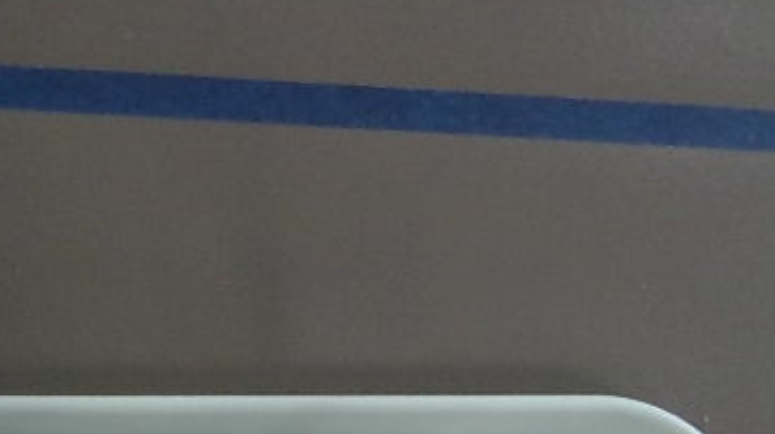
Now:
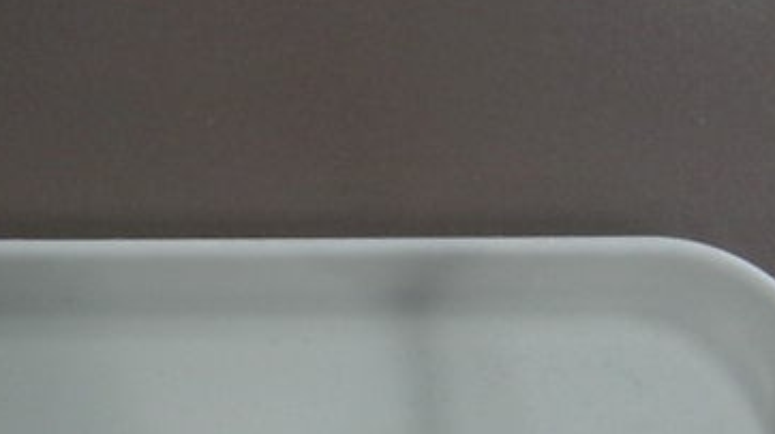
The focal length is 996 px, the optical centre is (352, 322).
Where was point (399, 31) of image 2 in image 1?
[388, 205]
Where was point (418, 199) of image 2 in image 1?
[403, 352]
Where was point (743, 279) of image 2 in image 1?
[675, 429]
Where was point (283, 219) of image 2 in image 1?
[288, 368]
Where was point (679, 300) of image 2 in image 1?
out of view
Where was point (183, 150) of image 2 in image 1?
[202, 308]
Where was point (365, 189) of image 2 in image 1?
[357, 342]
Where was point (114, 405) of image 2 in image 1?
out of view
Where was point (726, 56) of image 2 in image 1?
[665, 230]
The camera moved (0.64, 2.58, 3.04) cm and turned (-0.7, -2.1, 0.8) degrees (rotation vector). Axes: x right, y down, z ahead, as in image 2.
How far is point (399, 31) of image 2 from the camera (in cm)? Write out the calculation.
Same point in image 1: (388, 205)
Lens distortion: small
With the camera's turn undone = (388, 205) rotated by (0.7, 2.1, -0.8) degrees = (423, 192)
Parallax in y = 192 - 31 = 161 px
Pixels from centre = 192 - 322 = -130 px
Depth = (focal length * move down - pixels from centre * move ahead) / parallax = (996 * 2.58 - (-130) * 3.04) / 161 = (2569.68 - (-395.2)) / 161 = 2964.88 / 161 = 18.4 cm
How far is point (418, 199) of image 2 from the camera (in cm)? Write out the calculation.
Same point in image 1: (403, 352)
Lens distortion: small
With the camera's turn undone = (403, 352) rotated by (0.7, 2.1, -0.8) degrees = (440, 339)
Parallax in y = 339 - 199 = 140 px
Pixels from centre = 339 - 322 = 17 px
Depth = (focal length * move down - pixels from centre * move ahead) / parallax = (996 * 2.58 - 17 * 3.04) / 140 = (2569.68 - 51.68) / 140 = 2518 / 140 = 18.0 cm
